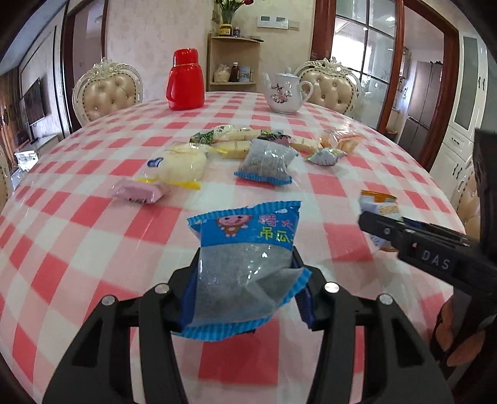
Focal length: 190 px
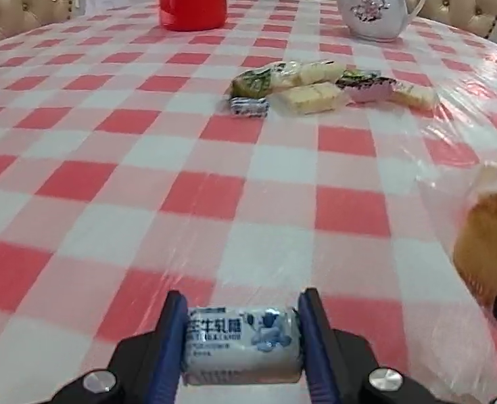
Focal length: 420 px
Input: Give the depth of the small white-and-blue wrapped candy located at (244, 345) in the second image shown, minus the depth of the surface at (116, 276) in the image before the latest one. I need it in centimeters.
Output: -2.9 cm
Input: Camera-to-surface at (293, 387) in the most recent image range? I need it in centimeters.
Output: around 18.8 cm
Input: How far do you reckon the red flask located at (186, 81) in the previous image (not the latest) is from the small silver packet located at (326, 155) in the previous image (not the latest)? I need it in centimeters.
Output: around 53.3 cm
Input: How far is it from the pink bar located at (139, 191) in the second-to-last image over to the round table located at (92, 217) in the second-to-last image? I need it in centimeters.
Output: around 7.9 cm
